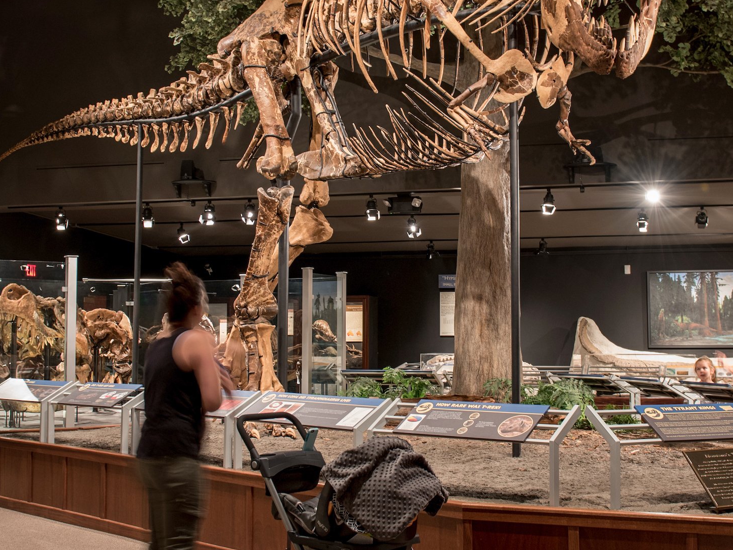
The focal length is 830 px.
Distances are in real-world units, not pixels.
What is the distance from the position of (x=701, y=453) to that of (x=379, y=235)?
1007 centimetres

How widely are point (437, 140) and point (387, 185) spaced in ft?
15.2

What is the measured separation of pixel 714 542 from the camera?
3485 mm

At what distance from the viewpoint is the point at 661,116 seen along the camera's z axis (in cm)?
957

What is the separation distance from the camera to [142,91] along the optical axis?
1156 cm

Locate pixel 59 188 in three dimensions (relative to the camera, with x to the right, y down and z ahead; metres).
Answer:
(-4.36, -1.22, 11.93)

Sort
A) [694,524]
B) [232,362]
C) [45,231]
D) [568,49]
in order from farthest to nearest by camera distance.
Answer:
[45,231], [232,362], [568,49], [694,524]

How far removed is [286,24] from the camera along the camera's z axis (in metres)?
6.84

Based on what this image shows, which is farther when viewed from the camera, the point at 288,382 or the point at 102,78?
the point at 102,78

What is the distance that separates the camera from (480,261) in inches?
312

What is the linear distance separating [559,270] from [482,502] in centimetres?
1104

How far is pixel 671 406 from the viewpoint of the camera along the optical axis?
4103mm

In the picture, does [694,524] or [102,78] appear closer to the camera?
[694,524]

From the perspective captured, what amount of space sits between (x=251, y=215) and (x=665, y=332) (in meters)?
7.40

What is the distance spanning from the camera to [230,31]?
9349 mm

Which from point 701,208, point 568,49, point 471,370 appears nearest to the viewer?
point 568,49

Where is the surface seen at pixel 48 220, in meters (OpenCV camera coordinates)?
(-4.93, -0.85, 13.01)

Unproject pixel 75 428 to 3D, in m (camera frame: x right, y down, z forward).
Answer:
(-2.88, 1.52, 8.25)

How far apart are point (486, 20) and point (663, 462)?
3291 millimetres

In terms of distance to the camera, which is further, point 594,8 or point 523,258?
point 523,258

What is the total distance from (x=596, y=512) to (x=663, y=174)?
676 cm

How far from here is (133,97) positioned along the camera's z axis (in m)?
8.53

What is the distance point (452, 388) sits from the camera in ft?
26.6
